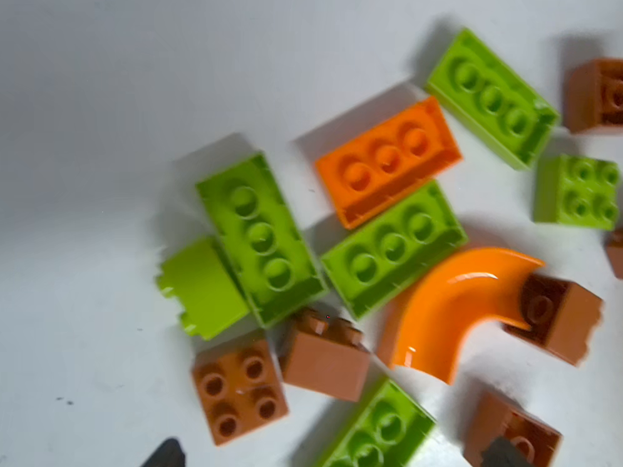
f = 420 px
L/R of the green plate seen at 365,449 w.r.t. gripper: right
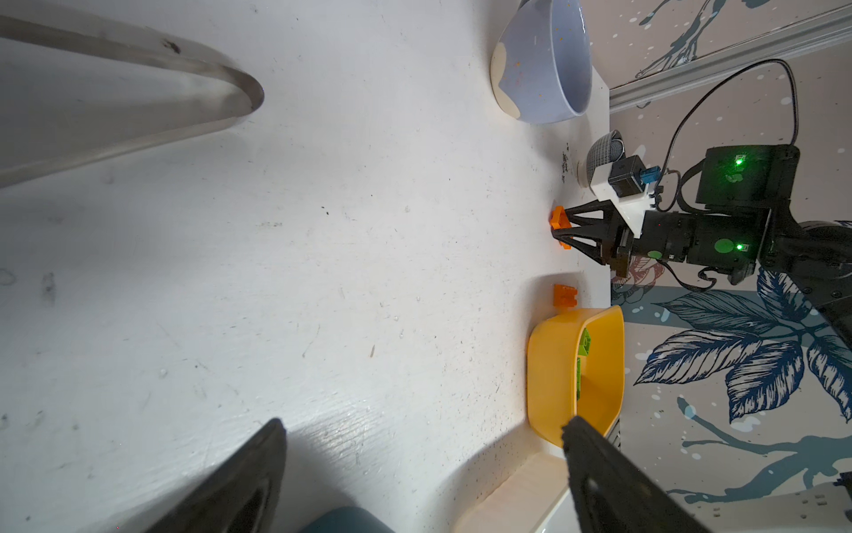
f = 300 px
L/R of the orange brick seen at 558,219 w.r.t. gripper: right
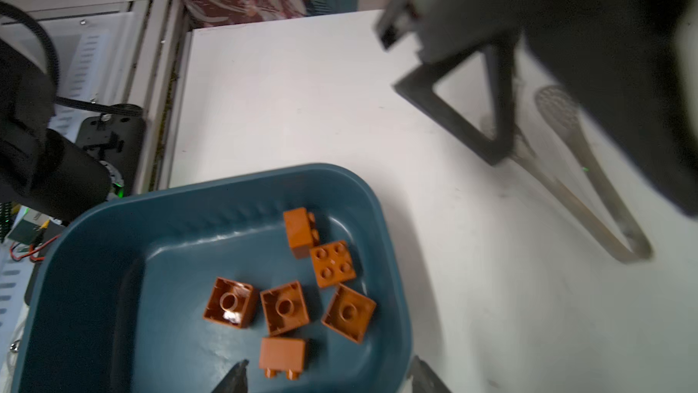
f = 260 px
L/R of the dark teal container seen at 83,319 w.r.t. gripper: left
